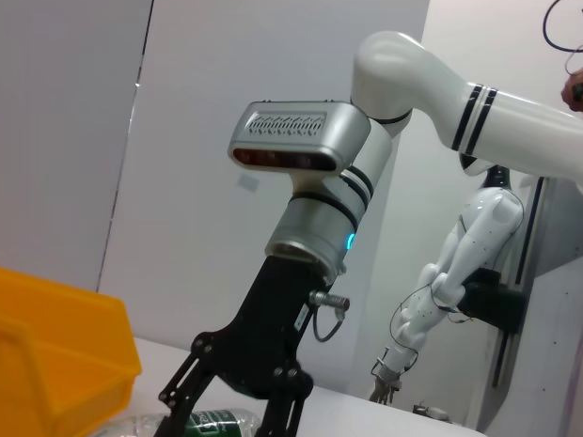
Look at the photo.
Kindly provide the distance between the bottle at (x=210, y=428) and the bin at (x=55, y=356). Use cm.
about 18.9cm

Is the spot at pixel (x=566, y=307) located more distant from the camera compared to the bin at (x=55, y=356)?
yes

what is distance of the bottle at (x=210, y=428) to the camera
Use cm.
about 46.1cm

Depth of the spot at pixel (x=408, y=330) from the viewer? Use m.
about 1.948m

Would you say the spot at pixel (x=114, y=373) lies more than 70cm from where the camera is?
no

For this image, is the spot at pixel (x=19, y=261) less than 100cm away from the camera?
yes

